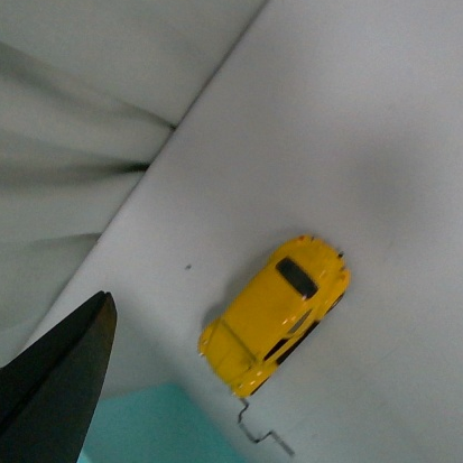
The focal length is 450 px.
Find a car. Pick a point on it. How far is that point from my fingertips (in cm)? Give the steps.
Where the fingertips would meet: at (287, 294), depth ≈ 10.2 cm
Car: at (305, 278), depth ≈ 24.3 cm
Forward = object depth - fingertip depth = 24.3 - 10.2 = 14.1 cm
Right of the fingertips ≈ 2.2 cm
Down from the fingertips ≈ 2.1 cm
Distance = sqrt(forward^2 + right^2 + down^2) = sqrt(14.1^2 + 2.2^2 + 2.1^2) = 14.4 cm
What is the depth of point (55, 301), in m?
0.359
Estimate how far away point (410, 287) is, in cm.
25.4
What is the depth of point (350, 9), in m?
0.281
